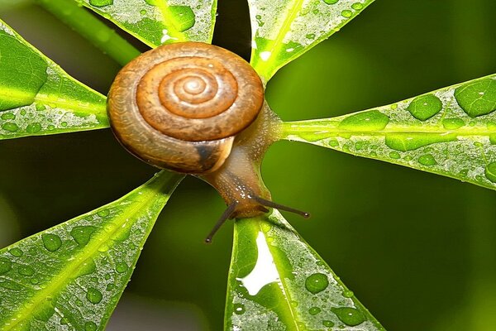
- Say how much deeper the spot at pixel (441, 198) sits than the spot at pixel (59, 268). (in centimetres)
= 4.2
- Say how much deeper the spot at pixel (355, 259) sits than the dew drop on leaf at (416, 140). (in centimetres)
= 4.1
- Say how much deeper the spot at pixel (419, 80) sits than the brown shell at (184, 105). (in centimetres)
= 3.9
